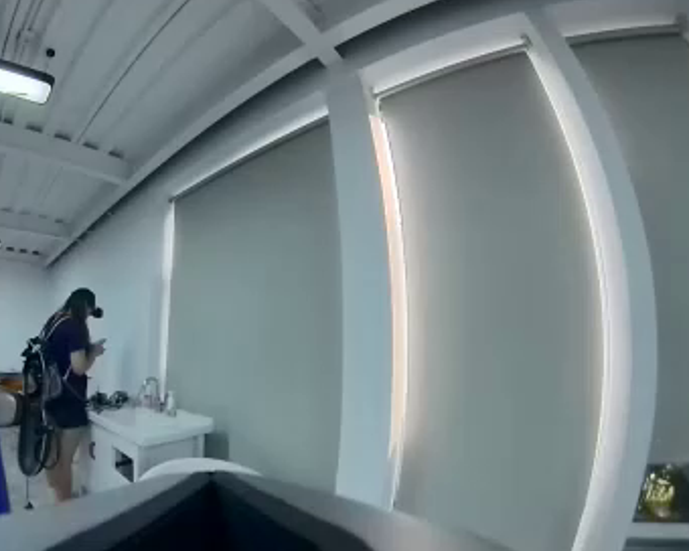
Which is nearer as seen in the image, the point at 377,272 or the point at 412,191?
the point at 377,272

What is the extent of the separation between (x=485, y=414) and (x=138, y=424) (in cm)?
174.2

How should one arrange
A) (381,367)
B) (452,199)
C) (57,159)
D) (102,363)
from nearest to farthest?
(381,367)
(452,199)
(57,159)
(102,363)

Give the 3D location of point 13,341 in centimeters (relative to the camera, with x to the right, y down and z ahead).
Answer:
(-461.0, 77.2, 257.9)

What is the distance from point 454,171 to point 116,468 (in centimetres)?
230.2

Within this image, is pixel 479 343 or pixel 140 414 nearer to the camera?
pixel 479 343

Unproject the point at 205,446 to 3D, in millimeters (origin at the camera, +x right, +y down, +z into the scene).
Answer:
(-834, 1105, 1617)

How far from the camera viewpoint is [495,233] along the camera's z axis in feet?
4.257

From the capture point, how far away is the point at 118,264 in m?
2.377

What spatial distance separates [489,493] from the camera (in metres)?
1.060

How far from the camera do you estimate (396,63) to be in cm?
148.7

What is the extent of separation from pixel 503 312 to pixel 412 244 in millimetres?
470

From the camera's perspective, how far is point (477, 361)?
1.218 metres

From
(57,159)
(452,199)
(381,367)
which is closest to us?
(381,367)

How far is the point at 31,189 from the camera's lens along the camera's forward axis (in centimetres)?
205.2

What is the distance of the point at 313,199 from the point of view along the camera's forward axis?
168.2 cm

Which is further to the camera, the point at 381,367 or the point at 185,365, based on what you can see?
the point at 185,365

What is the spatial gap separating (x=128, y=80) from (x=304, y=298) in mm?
1715

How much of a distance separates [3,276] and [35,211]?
146.5 centimetres

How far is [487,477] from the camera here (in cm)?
108.2

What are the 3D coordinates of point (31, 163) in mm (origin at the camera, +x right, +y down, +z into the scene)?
(-2580, -1178, 1735)

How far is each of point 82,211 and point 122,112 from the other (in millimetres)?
1901

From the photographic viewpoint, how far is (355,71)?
1511 mm
